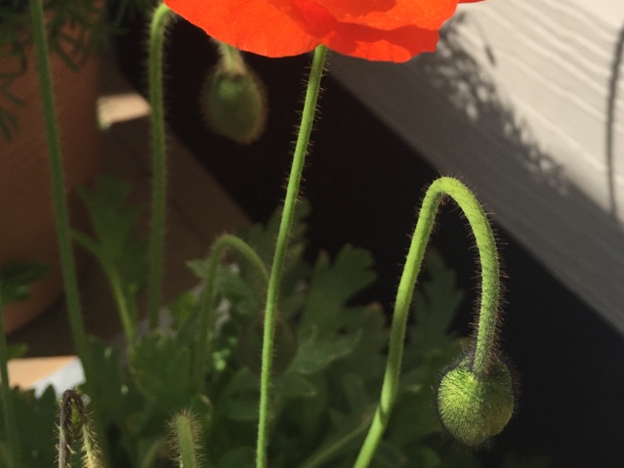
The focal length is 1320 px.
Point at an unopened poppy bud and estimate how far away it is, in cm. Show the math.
Location: (476, 401)
Edge pixels: (459, 441), (496, 357)
Span in the image = √((496 − 459)² + (441 − 357)²) = 92 px
Physical span ≈ 1.7 cm
Depth = focal length × physical span ÷ span in the image = 1320 × 1.7 ÷ 92 = 24.4 cm
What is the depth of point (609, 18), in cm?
32.7
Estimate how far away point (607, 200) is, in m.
0.361
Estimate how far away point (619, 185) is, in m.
0.354
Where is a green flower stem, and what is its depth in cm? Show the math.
Location: (157, 160)
Edge pixels: (154, 327), (163, 2)
Span in the image = √((163 − 154)² + (327 − 2)²) = 325 px
Physical span ≈ 8.0 cm
Depth = focal length × physical span ÷ span in the image = 1320 × 8.0 ÷ 325 = 32.5 cm
